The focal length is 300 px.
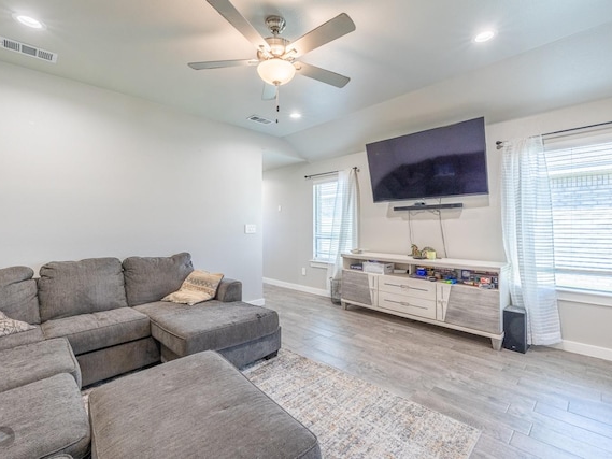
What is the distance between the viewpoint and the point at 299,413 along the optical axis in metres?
1.99

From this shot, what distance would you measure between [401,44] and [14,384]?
3276 mm

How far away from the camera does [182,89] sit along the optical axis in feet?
10.5

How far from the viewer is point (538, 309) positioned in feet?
9.49

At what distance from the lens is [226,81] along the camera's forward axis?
9.75 feet

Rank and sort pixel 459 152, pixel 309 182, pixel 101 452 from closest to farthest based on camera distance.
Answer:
pixel 101 452 → pixel 459 152 → pixel 309 182

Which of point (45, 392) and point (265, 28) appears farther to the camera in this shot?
point (265, 28)

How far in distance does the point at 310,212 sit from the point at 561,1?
408 centimetres

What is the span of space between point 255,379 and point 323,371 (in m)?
0.56

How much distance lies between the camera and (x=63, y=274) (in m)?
2.71

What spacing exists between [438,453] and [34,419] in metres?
1.90

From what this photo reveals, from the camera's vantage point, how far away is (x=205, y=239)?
400 cm

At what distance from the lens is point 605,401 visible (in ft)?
6.78

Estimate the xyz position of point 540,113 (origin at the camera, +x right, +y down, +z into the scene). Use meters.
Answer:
(2.38, -1.18, 3.02)

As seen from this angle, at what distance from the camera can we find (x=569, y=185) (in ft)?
9.44

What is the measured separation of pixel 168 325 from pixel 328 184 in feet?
11.7

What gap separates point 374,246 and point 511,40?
9.48 feet

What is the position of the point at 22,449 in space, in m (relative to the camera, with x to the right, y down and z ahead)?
(-0.99, 0.77, 1.08)

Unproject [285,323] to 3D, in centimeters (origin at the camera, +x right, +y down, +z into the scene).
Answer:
(-25, 117, 380)

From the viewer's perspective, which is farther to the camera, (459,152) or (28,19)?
(459,152)

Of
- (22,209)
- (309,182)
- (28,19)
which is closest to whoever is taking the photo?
(28,19)

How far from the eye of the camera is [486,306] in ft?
9.81

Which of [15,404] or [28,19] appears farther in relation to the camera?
[28,19]
